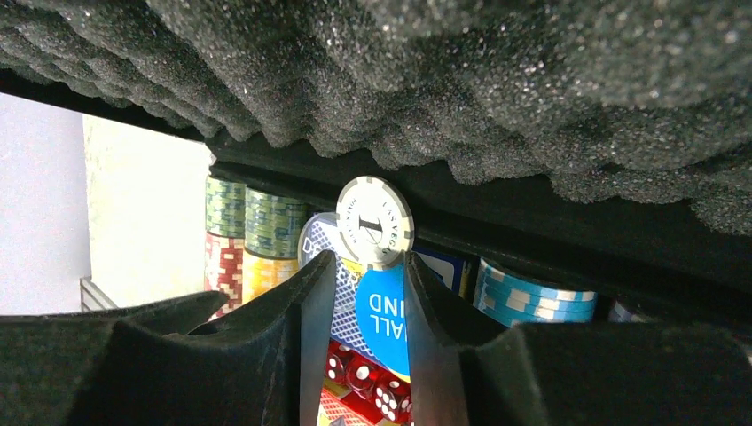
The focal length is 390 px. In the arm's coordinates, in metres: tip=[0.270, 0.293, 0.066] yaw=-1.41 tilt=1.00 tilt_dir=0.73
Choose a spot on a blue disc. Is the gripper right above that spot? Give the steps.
Blue disc: pixel (383, 311)
Spot straight below the gripper: (384, 255)
Gap right in the picture ≈ -0.005 m
Gap up in the picture ≈ -0.026 m
Picture right, in the arm's axes = (cos(yaw), sin(yaw)) = (cos(-1.41), sin(-1.41)) = (0.160, -0.987)
Picture up, in the arm's axes = (-sin(yaw), cos(yaw)) = (0.987, 0.160)
Move = gap right · picture right + gap up · picture up = -0.005 · (0.160, -0.987) + (-0.026) · (0.987, 0.160) = (-0.026, 0.001) m
Goal = tip + move = (0.270, 0.293) + (-0.026, 0.001) = (0.244, 0.294) m
Length of the move = √((-0.026)² + 0.001²) = 0.026 m
Lined up (within 0.02 m)? 0.026 ≥ 0.02, so no
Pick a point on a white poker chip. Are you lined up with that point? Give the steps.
White poker chip: pixel (374, 223)
Spot straight below the gripper: (384, 255)
Gap right in the picture ≈ -0.004 m
Gap up in the picture ≈ 0.013 m
Picture right, in the arm's axes = (cos(yaw), sin(yaw)) = (cos(-1.41), sin(-1.41)) = (0.160, -0.987)
Picture up, in the arm's axes = (-sin(yaw), cos(yaw)) = (0.987, 0.160)
Move = gap right · picture right + gap up · picture up = -0.004 · (0.160, -0.987) + 0.013 · (0.987, 0.160) = (0.012, 0.006) m
Goal = tip + move = (0.270, 0.293) + (0.012, 0.006) = (0.282, 0.299) m
Length of the move = √(0.012² + 0.006²) = 0.013 m
Lined up (within 0.02 m)? 0.013 < 0.02, so yes
